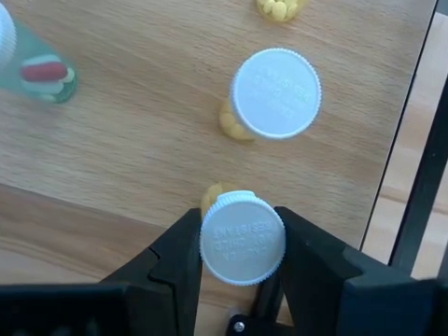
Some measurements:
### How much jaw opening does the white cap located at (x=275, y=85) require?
26 millimetres

